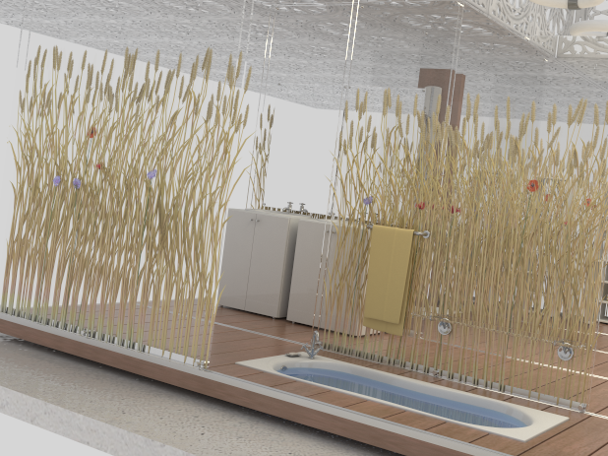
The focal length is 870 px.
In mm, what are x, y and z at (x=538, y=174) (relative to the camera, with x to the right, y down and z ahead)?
(1340, -304, 4965)

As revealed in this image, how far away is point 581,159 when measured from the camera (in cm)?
483

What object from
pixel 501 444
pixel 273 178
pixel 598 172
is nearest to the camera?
pixel 501 444

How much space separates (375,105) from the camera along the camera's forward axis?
557 centimetres

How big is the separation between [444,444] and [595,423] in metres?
1.12

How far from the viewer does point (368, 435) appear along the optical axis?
13.6 ft

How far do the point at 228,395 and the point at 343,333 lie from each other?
1254 millimetres

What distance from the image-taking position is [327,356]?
5.55 meters

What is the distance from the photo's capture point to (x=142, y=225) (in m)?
4.94

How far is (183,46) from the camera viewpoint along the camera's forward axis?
4820 mm

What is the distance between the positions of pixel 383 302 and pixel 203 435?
5.54ft

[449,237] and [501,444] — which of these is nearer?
[501,444]

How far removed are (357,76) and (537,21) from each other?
47.8 inches

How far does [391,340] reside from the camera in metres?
5.46

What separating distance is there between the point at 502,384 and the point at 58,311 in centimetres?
266

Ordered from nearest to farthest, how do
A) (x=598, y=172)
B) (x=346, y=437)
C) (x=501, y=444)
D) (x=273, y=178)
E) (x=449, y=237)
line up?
(x=501, y=444) → (x=346, y=437) → (x=598, y=172) → (x=449, y=237) → (x=273, y=178)

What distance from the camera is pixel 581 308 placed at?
481 centimetres

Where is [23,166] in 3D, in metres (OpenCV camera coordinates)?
(-1.78, -0.39, 5.52)

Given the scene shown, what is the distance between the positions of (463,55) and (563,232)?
1.23 m

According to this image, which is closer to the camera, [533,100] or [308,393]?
[308,393]

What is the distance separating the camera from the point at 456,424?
4.21 meters

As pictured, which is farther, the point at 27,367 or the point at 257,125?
the point at 257,125

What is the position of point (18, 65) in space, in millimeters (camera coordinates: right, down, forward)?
(-1840, -1045, 5590)
